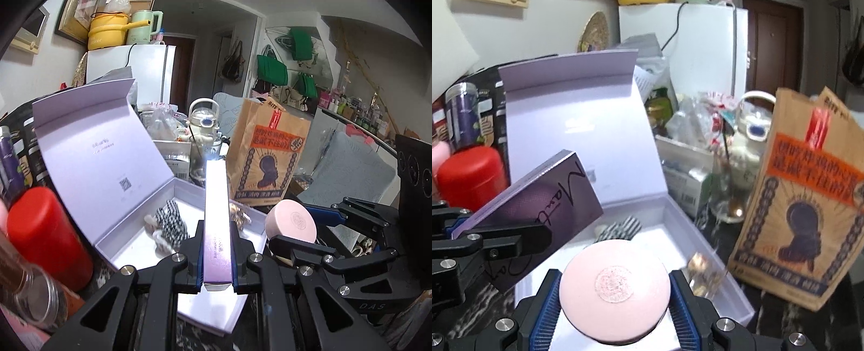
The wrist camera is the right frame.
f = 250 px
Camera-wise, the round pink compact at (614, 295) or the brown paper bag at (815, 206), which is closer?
the round pink compact
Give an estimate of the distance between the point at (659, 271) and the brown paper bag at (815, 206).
21.0 centimetres
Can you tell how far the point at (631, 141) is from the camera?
38.8 centimetres
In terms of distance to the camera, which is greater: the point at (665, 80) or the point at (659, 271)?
the point at (665, 80)
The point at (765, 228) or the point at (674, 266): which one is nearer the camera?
the point at (765, 228)
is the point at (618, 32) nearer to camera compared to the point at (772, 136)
no
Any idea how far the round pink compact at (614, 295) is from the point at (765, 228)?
22.5 centimetres
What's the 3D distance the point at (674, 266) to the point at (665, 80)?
43.5 centimetres
